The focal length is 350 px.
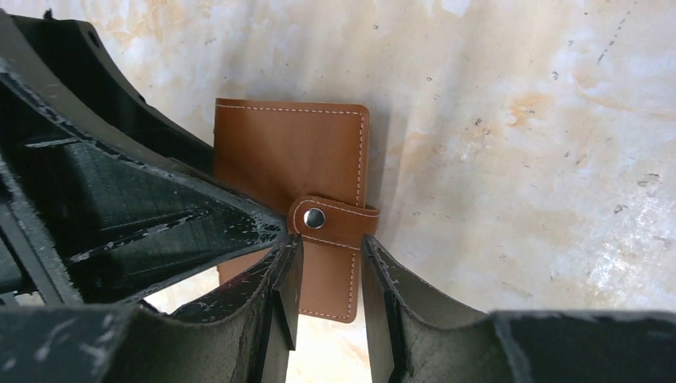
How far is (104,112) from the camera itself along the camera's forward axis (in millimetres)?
150

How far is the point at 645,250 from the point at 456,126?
0.083 m

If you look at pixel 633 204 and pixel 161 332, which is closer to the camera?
pixel 161 332

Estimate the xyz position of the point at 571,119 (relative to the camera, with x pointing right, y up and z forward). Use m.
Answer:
(0.089, 0.028, 0.130)

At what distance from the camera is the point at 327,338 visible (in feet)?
0.640

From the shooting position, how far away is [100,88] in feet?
0.482

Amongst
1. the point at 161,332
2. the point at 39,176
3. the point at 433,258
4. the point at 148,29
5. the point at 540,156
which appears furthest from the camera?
the point at 148,29

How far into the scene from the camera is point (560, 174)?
0.440 ft

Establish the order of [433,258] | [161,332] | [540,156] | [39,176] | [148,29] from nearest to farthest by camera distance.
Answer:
1. [161,332]
2. [39,176]
3. [540,156]
4. [433,258]
5. [148,29]

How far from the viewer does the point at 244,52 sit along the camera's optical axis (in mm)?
196

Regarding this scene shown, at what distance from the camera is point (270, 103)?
155 mm

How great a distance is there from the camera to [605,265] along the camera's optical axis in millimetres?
131

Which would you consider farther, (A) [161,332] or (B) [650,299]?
(B) [650,299]

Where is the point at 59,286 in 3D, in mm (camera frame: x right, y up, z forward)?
(-98, -33, 120)

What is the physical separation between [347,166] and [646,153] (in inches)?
4.33

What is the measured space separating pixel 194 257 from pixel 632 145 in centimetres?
17.4

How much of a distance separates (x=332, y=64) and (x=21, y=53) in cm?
11.8

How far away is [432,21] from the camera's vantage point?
14.8cm

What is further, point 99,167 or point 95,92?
point 95,92

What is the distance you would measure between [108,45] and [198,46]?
93mm

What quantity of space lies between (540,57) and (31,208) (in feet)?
0.621

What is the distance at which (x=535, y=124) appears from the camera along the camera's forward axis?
0.136 m

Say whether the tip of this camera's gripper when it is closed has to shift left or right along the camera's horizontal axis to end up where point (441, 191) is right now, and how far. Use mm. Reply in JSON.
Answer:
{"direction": "right", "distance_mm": 50}

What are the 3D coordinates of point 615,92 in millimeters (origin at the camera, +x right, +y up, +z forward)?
(100, 37, 123)

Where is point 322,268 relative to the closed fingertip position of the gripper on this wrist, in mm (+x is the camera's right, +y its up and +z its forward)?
(-3, -15, 14)

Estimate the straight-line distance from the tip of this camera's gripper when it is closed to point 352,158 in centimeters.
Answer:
3.7

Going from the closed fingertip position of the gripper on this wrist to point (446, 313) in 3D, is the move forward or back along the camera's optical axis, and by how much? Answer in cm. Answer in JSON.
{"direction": "back", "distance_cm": 8.0}
